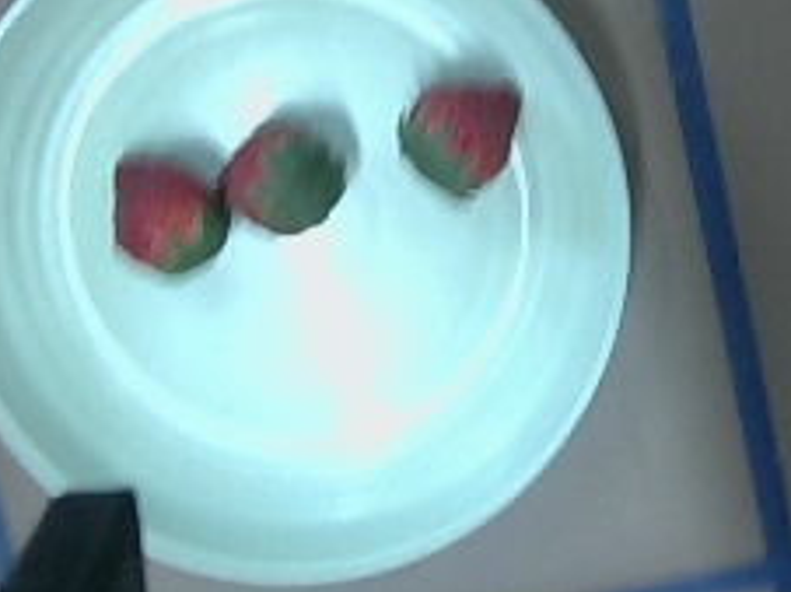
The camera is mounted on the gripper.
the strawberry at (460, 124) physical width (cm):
3.1
